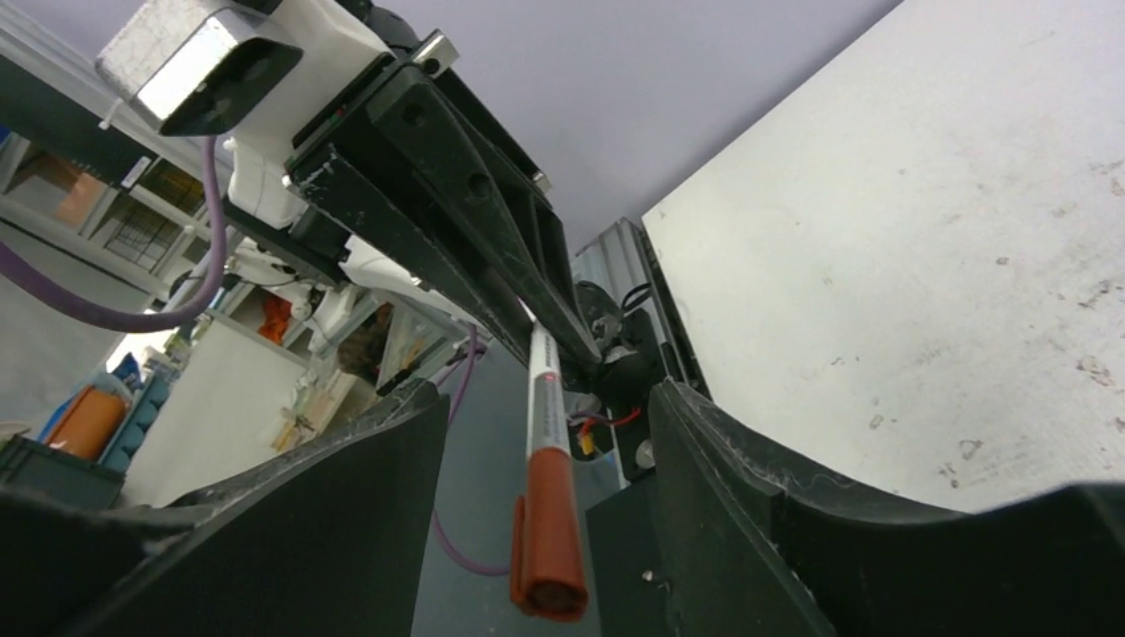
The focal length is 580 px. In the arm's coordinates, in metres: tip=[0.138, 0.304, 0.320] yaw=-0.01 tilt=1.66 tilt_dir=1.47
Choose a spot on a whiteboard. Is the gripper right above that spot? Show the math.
Whiteboard: at (888, 244)
Going straight down, the gripper lands at: (558, 396)
Gap right in the image: about 0.090 m
Gap up in the image: about 0.294 m
Image right, in the arm's axes = (cos(yaw), sin(yaw)) = (cos(-0.01), sin(-0.01)) = (1.000, -0.010)
Image up, in the arm's axes = (-sin(yaw), cos(yaw)) = (0.010, 1.000)
Move = gap right * image right + gap up * image up = 0.090 * (1.000, -0.010) + 0.294 * (0.010, 1.000) = (0.093, 0.293) m
Target = tip + move = (0.138, 0.304) + (0.093, 0.293) = (0.231, 0.597) m
Length of the move = sqrt(0.093^2 + 0.293^2) = 0.307 m
Lined up (within 0.02 m)? 0.307 >= 0.02, so no
